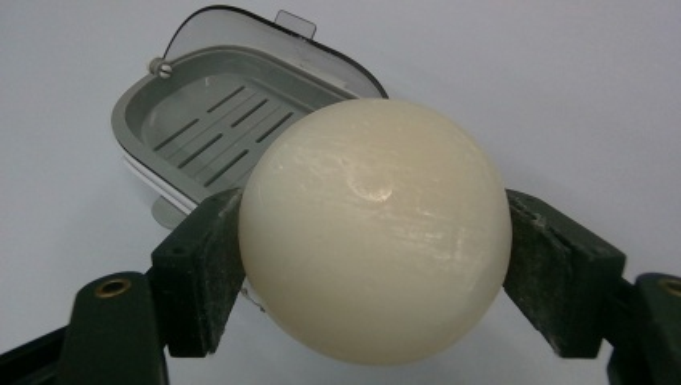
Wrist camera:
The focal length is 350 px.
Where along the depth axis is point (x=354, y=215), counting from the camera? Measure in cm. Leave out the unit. 7.7
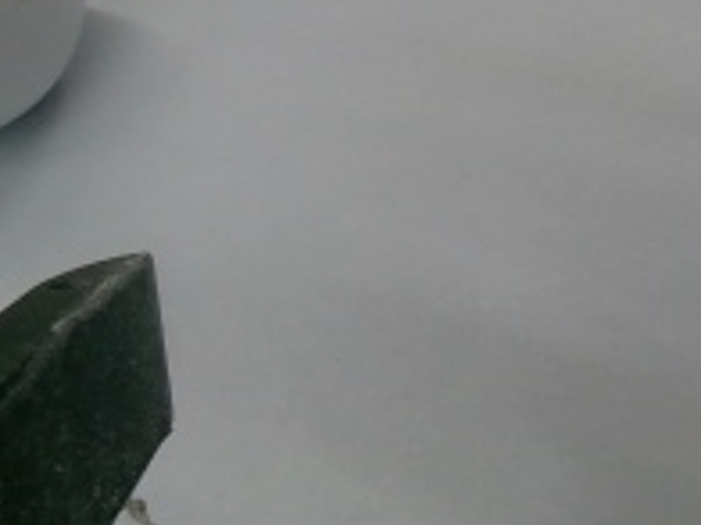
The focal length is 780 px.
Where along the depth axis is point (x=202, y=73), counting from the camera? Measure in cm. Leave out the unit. 21.8
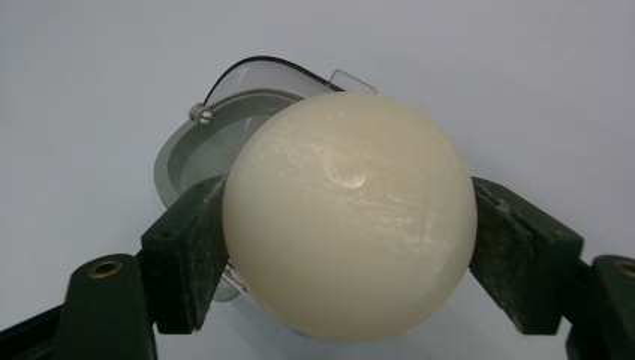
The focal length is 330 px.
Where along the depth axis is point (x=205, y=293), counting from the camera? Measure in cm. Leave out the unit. 7.5
